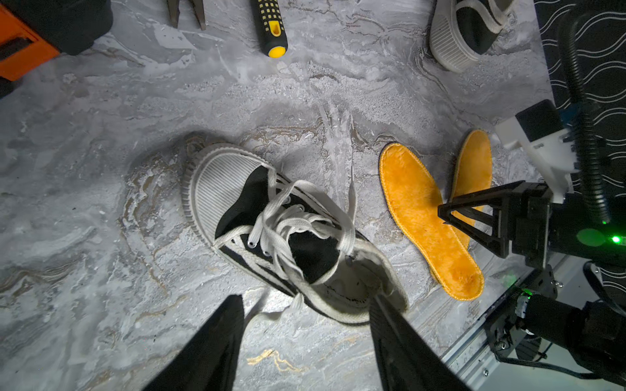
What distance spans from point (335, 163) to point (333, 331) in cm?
19.1

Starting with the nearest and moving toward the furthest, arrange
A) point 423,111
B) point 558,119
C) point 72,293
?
1. point 72,293
2. point 558,119
3. point 423,111

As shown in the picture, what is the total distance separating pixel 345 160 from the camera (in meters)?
0.27

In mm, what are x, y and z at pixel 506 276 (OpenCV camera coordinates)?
(347, 150, 382)

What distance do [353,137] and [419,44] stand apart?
0.573 ft

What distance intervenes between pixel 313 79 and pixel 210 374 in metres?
0.26

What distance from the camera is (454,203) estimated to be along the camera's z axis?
0.926 ft

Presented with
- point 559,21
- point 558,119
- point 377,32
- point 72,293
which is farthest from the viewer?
point 559,21

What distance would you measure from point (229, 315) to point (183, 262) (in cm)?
15.8

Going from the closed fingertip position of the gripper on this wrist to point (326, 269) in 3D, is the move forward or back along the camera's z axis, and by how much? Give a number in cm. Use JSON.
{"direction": "forward", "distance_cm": 9.5}

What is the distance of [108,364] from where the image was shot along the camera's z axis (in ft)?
0.62

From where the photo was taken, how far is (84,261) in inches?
7.23

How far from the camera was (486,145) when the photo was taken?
0.35 metres

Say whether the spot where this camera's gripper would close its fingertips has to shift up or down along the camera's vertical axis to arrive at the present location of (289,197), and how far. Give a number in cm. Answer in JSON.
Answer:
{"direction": "up", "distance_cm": 4.0}

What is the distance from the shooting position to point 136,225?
197mm

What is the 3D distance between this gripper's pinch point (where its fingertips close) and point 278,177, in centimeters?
12.4

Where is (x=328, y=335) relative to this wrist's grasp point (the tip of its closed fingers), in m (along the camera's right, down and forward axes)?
(0.025, 0.119, 0.167)

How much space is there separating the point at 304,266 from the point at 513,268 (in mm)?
423

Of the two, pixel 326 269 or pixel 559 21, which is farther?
pixel 559 21

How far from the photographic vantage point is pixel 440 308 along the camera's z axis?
329mm

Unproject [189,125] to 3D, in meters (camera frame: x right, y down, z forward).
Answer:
(-0.115, -0.054, 0.211)

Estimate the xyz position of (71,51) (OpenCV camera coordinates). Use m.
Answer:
(-0.185, -0.098, 0.170)

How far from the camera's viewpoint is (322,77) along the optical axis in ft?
0.86

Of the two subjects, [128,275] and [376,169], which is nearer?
[128,275]

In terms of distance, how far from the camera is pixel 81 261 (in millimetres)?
183

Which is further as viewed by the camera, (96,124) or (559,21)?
(559,21)

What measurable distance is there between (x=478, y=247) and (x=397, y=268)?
0.17m
